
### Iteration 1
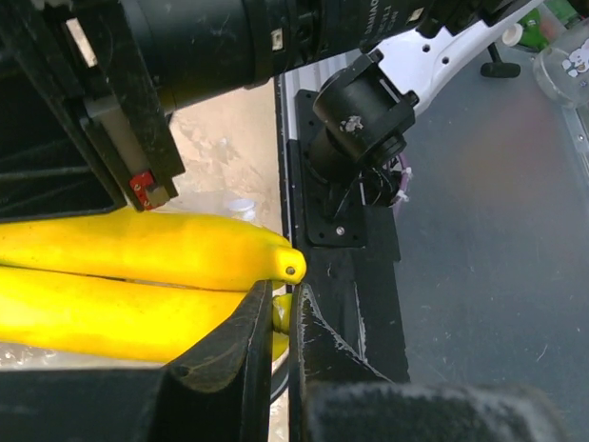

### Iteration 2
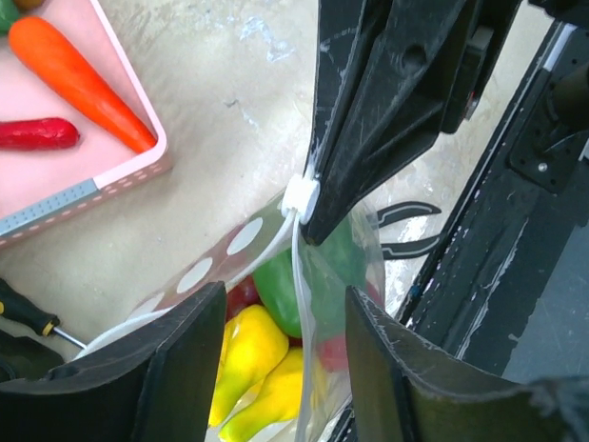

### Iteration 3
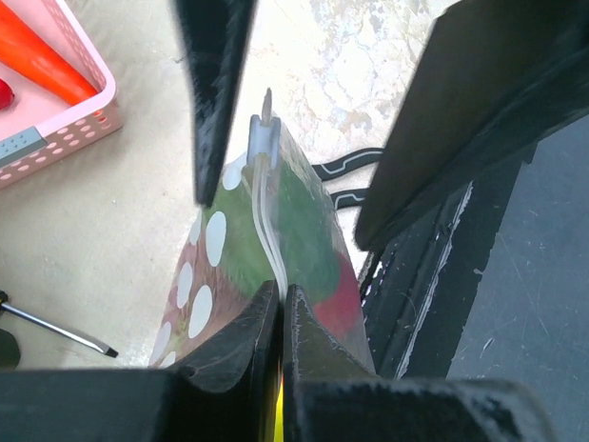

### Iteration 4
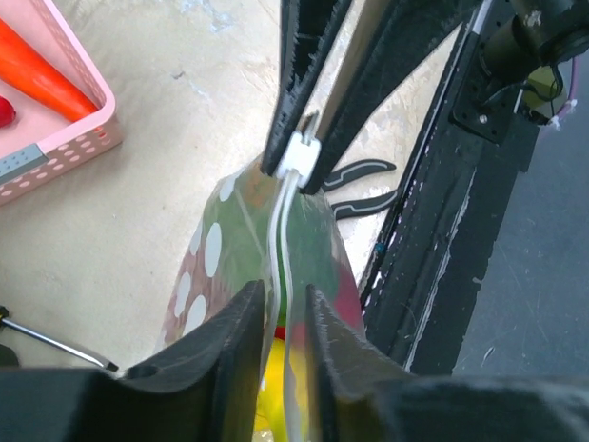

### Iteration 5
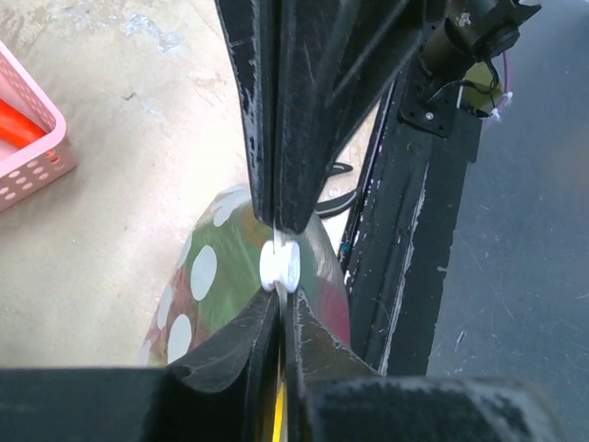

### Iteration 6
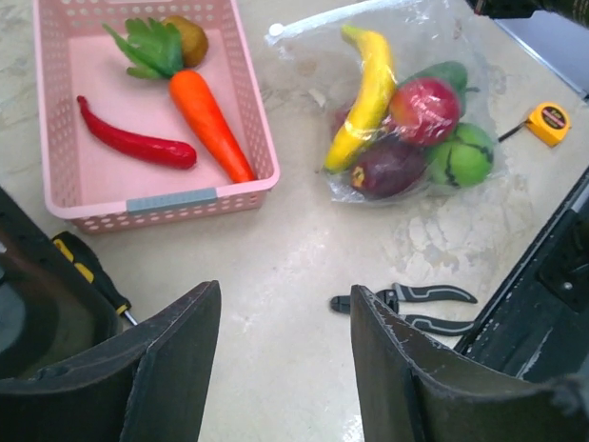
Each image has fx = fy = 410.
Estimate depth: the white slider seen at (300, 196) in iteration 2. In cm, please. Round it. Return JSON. {"answer_cm": 16}
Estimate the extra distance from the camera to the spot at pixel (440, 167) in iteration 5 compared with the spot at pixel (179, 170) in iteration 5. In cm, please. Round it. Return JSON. {"answer_cm": 7}
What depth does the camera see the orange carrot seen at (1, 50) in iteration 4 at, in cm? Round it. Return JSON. {"answer_cm": 35}
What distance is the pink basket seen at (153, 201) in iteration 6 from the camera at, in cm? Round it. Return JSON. {"answer_cm": 37}
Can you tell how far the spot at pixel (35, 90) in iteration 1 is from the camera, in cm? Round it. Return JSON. {"answer_cm": 12}
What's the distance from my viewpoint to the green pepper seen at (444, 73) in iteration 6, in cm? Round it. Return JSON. {"answer_cm": 47}
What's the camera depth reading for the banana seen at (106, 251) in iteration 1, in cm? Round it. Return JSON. {"answer_cm": 18}
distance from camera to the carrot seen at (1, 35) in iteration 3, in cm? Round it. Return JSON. {"answer_cm": 35}
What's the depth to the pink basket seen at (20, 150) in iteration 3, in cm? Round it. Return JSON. {"answer_cm": 29}
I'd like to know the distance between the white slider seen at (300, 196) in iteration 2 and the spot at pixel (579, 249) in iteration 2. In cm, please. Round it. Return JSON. {"answer_cm": 41}
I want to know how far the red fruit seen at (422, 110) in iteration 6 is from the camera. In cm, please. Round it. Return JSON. {"answer_cm": 43}
